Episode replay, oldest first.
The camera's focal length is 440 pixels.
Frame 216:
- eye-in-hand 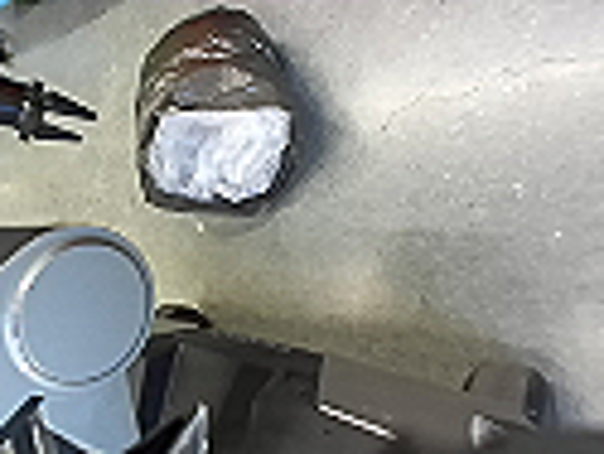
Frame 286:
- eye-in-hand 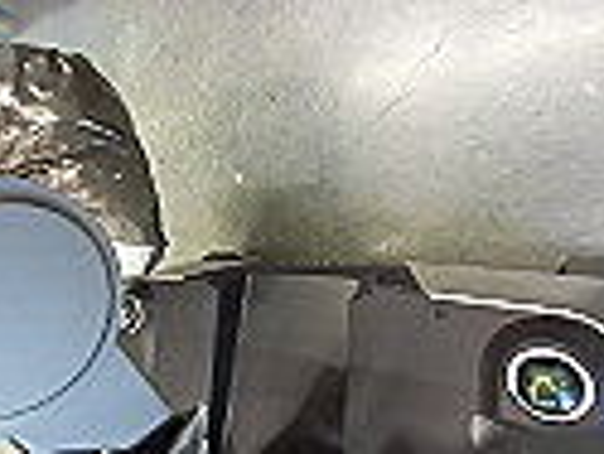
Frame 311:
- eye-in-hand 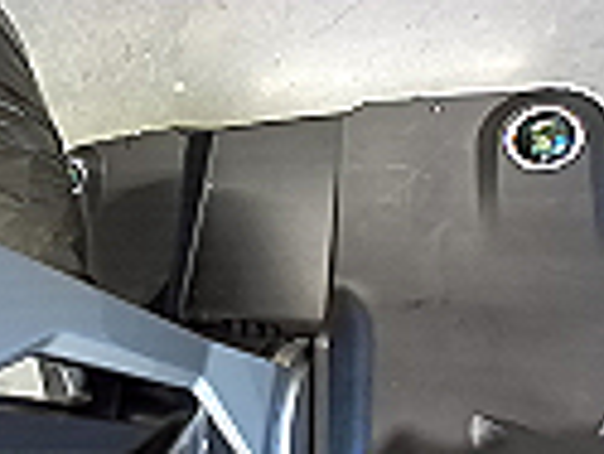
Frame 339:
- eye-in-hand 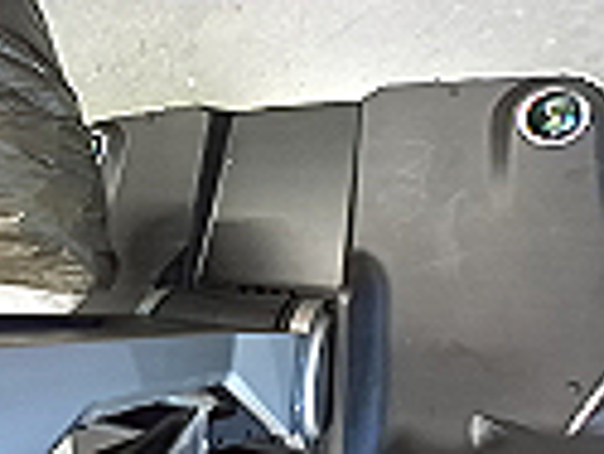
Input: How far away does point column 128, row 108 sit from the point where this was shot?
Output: Roughly 90.6 centimeters.
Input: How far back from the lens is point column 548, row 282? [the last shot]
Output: It's about 37.9 centimeters away.
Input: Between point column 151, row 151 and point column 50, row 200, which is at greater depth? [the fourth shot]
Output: Probably point column 151, row 151.
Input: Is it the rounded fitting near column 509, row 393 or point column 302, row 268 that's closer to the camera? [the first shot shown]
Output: I'd say the rounded fitting near column 509, row 393.
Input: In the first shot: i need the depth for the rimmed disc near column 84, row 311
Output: The depth is 31.0 centimeters.
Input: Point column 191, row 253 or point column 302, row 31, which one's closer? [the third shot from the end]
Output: Looks like point column 302, row 31.
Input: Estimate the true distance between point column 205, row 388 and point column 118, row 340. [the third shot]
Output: My estimate is 7.6 centimeters.
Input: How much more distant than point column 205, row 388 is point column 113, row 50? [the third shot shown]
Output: Approximately 64.4 centimeters.
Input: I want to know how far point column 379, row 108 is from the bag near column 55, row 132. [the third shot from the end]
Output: Looks like 47.1 centimeters.
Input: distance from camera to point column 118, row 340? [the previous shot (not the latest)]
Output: The depth is 20.5 centimeters.
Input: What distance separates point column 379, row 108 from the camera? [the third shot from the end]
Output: Roughly 70.8 centimeters.
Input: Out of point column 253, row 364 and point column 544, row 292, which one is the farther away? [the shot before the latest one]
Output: Point column 544, row 292 is more distant.
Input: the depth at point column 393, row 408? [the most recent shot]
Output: 37.6 centimeters from the camera.
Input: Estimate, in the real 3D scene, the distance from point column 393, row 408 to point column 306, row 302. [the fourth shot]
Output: I'd say 11.8 centimeters.
